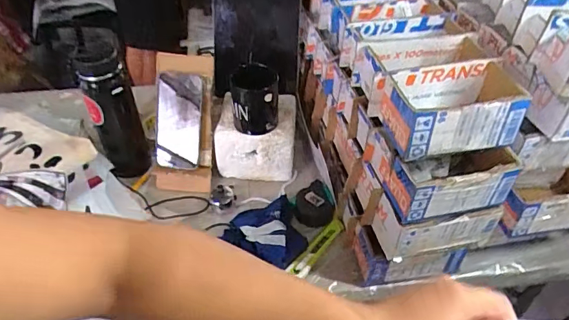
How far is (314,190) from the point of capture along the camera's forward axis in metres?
0.834

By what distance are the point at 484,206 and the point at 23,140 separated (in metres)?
0.755

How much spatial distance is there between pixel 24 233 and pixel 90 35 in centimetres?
253.1

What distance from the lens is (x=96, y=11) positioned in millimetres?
2215

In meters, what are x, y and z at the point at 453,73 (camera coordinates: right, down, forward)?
(0.230, -0.117, 0.613)

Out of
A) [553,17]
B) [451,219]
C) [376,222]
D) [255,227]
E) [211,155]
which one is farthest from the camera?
[211,155]

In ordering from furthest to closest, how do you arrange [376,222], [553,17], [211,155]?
[211,155], [376,222], [553,17]

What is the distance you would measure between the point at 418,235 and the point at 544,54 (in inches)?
11.29

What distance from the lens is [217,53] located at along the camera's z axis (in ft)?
3.179

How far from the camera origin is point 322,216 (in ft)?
2.627

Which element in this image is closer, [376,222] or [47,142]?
[376,222]

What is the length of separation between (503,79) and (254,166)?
0.466 m

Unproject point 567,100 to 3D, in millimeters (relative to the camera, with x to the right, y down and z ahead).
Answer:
(361, -75, 573)

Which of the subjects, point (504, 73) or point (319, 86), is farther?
point (319, 86)

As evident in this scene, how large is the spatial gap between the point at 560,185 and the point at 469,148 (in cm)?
32.8

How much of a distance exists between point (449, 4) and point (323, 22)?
0.228 metres

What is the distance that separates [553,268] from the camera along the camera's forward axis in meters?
0.770

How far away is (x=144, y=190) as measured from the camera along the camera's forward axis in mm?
910

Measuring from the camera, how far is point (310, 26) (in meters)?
0.904

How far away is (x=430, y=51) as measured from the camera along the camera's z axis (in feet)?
2.232

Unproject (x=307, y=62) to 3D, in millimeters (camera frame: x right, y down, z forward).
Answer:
(49, -204, 947)

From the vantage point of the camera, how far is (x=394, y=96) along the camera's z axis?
0.570 meters

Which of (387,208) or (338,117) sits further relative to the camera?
(338,117)
